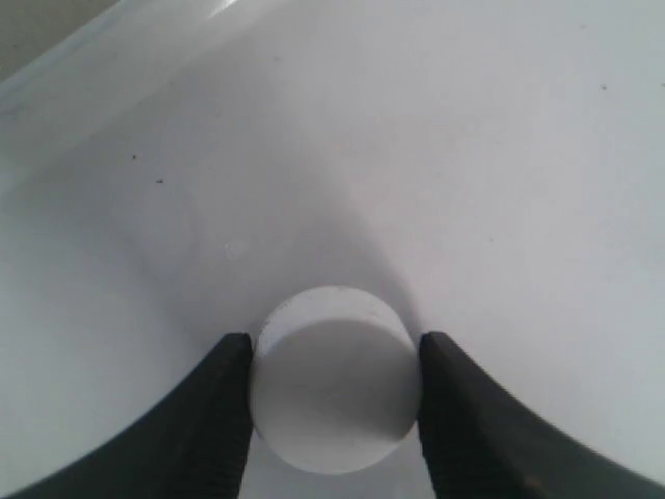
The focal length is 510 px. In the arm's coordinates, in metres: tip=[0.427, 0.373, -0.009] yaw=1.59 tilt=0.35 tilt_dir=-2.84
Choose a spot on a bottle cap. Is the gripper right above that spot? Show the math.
Bottle cap: pixel (335, 390)
Where the gripper would land: (337, 373)
Error right in the picture ≈ 0.000 m
Error up in the picture ≈ -0.002 m
Picture right, in the arm's axes = (cos(yaw), sin(yaw)) = (cos(1.59), sin(1.59)) = (-0.019, 1.000)
Picture up, in the arm's axes = (-sin(yaw), cos(yaw)) = (-1.000, -0.019)
Move = error right × picture right + error up × picture up = 0.000 × (-0.019, 1.000) + (-0.002) × (-1.000, -0.019) = (0.002, 0.000) m
Goal = tip + move = (0.427, 0.373) + (0.002, 0.000) = (0.429, 0.373) m
Length of the move = √(0.002² + 0.000²) = 0.002 m
Lined up (within 0.02 m)? 0.002 < 0.02, so yes
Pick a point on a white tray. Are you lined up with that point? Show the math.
White tray: pixel (468, 156)
Where the gripper would land: (337, 373)
Error right in the picture ≈ 0.032 m
Error up in the picture ≈ 0.053 m
Picture right, in the arm's axes = (cos(yaw), sin(yaw)) = (cos(1.59), sin(1.59)) = (-0.019, 1.000)
Picture up, in the arm's axes = (-sin(yaw), cos(yaw)) = (-1.000, -0.019)
Move = error right × picture right + error up × picture up = 0.032 × (-0.019, 1.000) + 0.053 × (-1.000, -0.019) = (-0.054, 0.031) m
Goal = tip + move = (0.427, 0.373) + (-0.054, 0.031) = (0.373, 0.404) m
Length of the move = √((-0.054)² + 0.031²) = 0.062 m
Lined up (within 0.02 m)? 0.062 ≥ 0.02, so no
